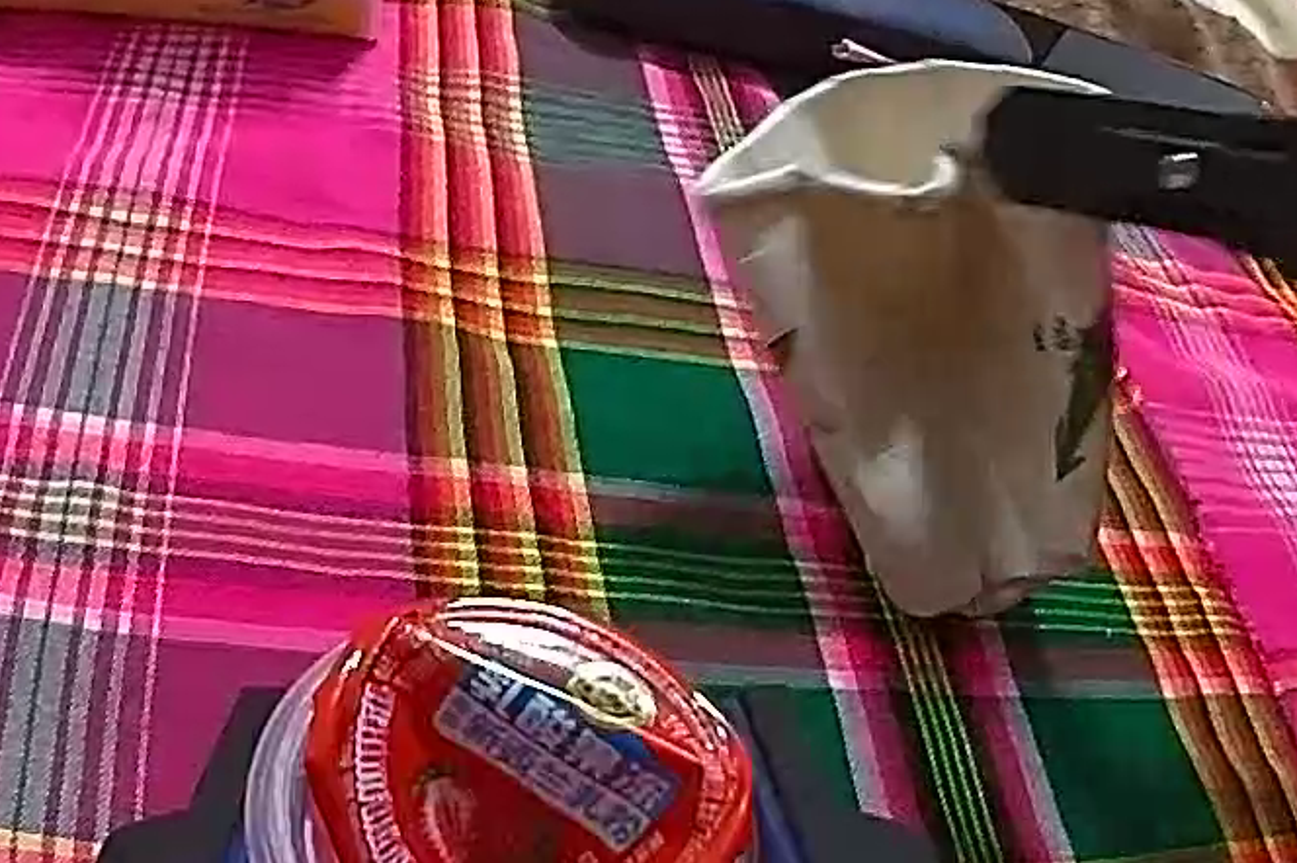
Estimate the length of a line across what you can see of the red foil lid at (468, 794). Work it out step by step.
Actual size ≈ 3.7 cm
Edge pixels: (311, 794), (751, 794)
Apparent size = 751 − 311 = 440 px
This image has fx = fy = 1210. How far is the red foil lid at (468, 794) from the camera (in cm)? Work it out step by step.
Distance = focal length × actual size / apparent size = 1210 × 3.7 / 440 = 10.2 cm
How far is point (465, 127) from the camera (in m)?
0.27
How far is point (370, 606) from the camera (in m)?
0.18
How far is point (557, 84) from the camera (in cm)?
29.5
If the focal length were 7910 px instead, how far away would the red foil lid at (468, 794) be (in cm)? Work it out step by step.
Distance = focal length × actual size / apparent size = 7910 × 3.7 / 440 = 66.5 cm
